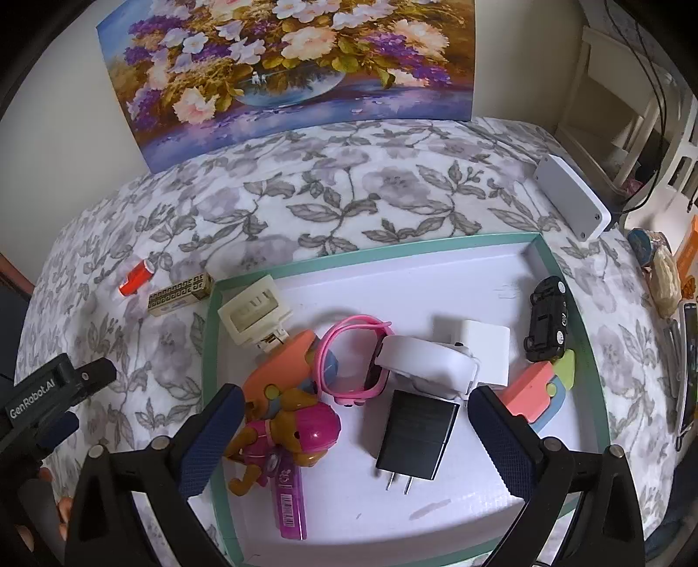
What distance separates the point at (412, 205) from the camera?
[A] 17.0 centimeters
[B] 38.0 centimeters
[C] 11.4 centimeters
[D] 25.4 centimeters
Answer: [D]
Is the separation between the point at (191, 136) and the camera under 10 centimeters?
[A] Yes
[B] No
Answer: [B]
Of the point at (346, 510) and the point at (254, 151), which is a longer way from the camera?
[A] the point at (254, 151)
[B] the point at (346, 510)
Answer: [A]
